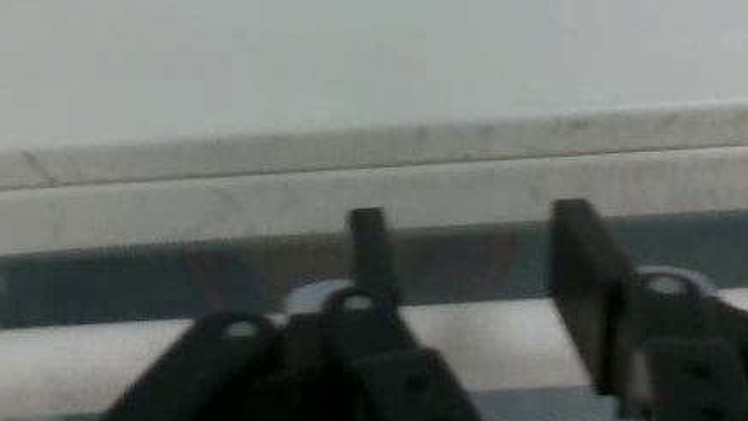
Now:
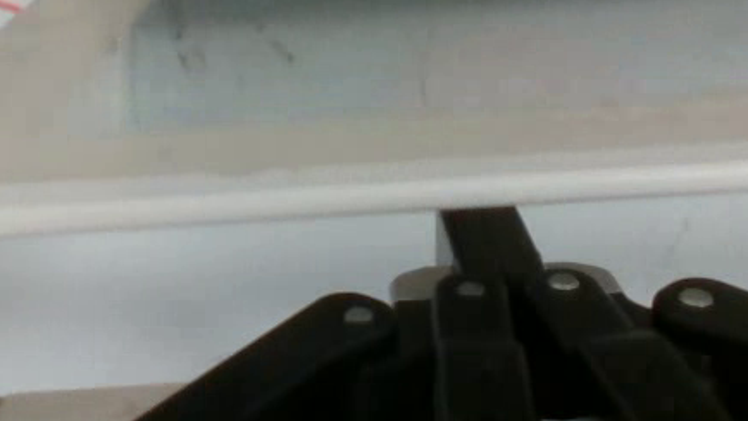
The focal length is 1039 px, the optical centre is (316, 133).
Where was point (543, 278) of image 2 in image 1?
on the gripper
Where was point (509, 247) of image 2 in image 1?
on the gripper
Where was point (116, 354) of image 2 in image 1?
out of view
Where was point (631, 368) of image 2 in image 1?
on the gripper
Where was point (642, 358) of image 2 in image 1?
on the gripper
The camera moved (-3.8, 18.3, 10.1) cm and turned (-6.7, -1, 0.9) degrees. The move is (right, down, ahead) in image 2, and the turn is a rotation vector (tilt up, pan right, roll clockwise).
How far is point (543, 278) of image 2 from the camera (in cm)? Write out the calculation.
In image 1: it moves with the camera, so can't triangulate
Depth by eye ≈ 15.2 cm
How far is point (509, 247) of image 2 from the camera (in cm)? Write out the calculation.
In image 1: it moves with the camera, so can't triangulate
Depth by eye ≈ 16.6 cm
